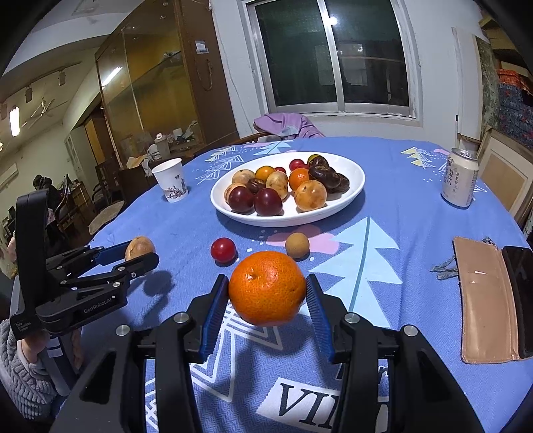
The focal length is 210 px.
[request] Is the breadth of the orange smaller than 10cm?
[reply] yes
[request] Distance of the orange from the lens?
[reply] 10.3cm
